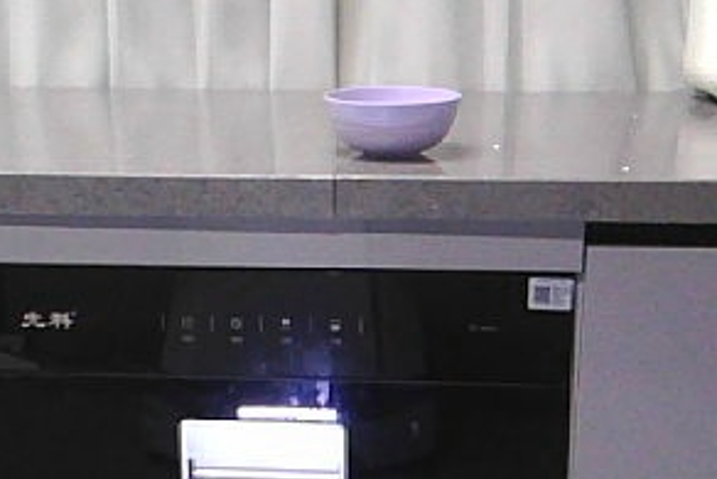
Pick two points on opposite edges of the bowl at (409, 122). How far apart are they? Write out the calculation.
Physical size ≈ 11.3 cm
Opposite edges: (332, 122), (453, 122)
Size in the image = 453 − 332 = 121 px
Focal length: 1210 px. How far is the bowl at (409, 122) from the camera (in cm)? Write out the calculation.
Depth = focal length × physical size / size in the image = 1210 × 11.3 / 121 = 113.0 cm
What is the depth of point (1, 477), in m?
1.208
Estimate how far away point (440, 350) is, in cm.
110.6
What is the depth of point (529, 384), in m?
1.107
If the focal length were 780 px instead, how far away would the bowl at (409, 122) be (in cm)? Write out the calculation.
Depth = focal length × physical size / size in the image = 780 × 11.3 / 121 = 72.8 cm
